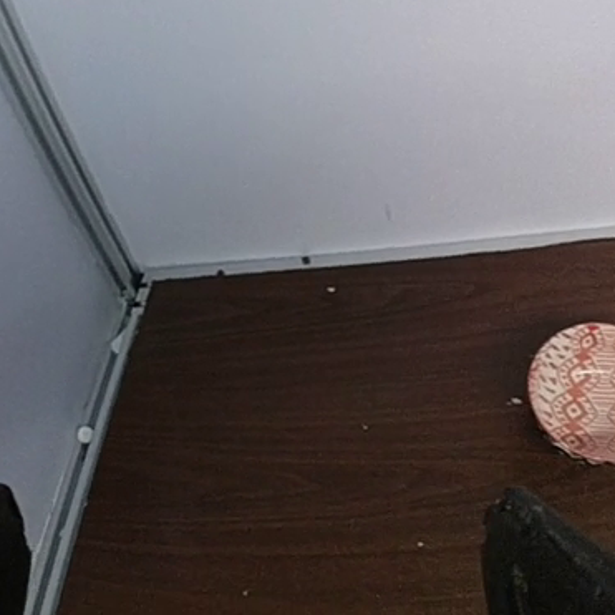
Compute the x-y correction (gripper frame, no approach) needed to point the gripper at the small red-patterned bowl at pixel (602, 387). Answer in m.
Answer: Right: 0.280 m, down: 0.178 m.
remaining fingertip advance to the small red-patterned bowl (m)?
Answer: 0.234 m.
